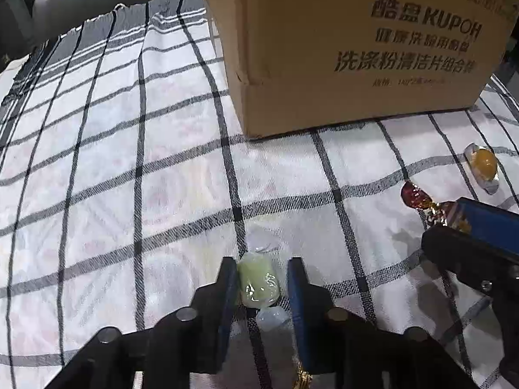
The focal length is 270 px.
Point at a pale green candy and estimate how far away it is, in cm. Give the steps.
Pixel: (258, 281)
Edges: (255, 252), (262, 308)
Size in the image = √((262 − 255)² + (308 − 252)²) = 56 px
True size ≈ 2.8 cm
Distance from the camera = focal length × true size ÷ size in the image = 270 × 2.8 ÷ 56 = 13.5 cm
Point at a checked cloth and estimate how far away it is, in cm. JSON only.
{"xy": [117, 176], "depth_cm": 16.2}
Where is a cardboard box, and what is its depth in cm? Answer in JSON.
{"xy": [347, 13], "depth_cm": 9.9}
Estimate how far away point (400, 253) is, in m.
0.136
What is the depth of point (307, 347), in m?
0.067
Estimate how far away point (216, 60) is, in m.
0.225
